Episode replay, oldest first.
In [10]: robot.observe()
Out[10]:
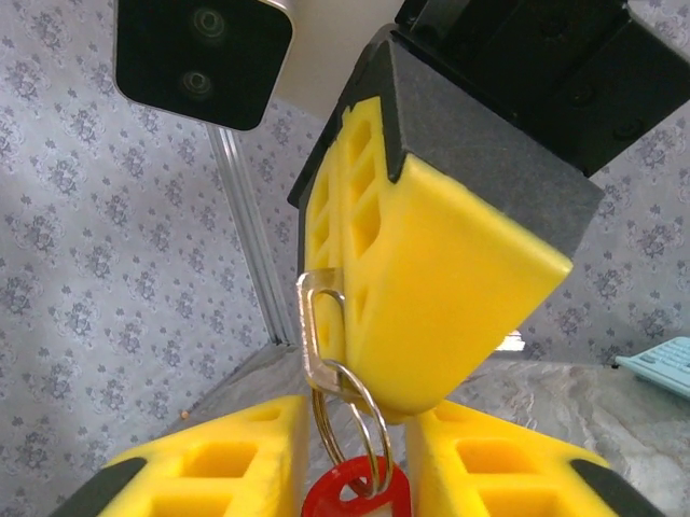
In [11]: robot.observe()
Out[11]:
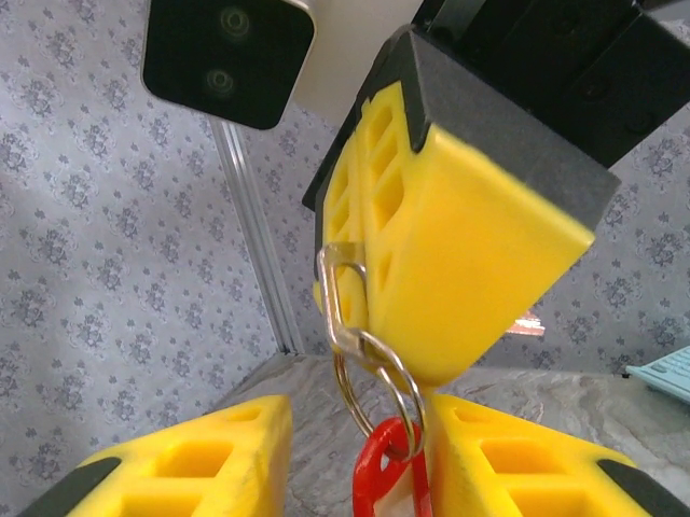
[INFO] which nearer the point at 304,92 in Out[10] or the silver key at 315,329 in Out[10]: The silver key at 315,329 in Out[10]
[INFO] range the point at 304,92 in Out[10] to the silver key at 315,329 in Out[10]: 89 millimetres
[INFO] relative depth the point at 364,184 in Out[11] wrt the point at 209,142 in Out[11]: -735 millimetres
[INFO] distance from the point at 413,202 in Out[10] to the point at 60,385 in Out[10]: 679 millimetres
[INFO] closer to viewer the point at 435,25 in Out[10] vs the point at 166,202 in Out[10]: The point at 435,25 in Out[10]
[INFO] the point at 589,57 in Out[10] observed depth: 93 millimetres
